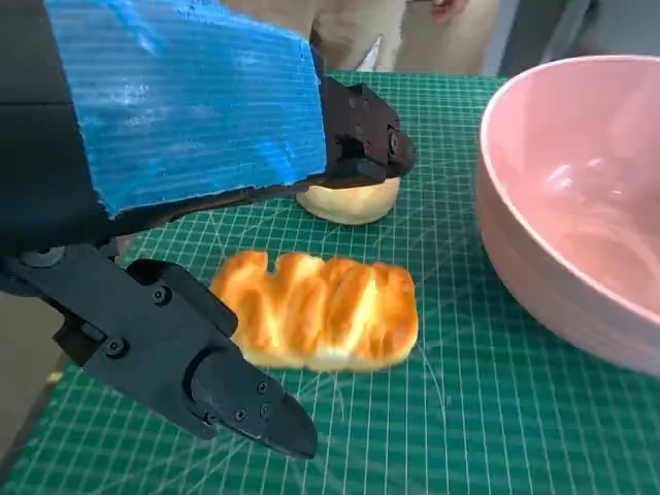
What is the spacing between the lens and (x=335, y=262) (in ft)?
0.726

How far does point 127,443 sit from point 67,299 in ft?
0.561

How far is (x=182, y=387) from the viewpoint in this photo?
8.4 cm

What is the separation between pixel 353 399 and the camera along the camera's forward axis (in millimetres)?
213

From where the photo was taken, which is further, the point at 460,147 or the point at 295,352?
the point at 460,147

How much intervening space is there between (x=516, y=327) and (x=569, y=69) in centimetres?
15.3

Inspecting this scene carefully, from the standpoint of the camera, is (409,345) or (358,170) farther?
(409,345)

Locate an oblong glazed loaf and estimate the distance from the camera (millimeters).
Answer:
(321, 312), 198 millimeters

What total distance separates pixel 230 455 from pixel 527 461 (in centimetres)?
14.4

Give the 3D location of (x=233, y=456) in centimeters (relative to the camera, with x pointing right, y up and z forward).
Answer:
(-4.7, -10.1, 19.7)

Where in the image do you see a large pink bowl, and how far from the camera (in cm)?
[578,206], 27.6 cm

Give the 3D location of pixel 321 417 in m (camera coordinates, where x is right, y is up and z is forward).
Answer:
(-0.004, -0.086, 0.208)

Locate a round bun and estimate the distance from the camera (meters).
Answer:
(350, 201), 0.257 meters

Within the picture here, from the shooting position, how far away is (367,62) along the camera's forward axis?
64.7cm

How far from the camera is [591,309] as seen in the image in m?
0.150

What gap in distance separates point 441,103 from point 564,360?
253 mm

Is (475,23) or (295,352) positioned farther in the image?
(475,23)

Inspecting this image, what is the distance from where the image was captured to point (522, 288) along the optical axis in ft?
0.609

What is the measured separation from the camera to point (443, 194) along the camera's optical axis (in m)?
0.303

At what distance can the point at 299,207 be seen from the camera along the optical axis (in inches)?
11.88
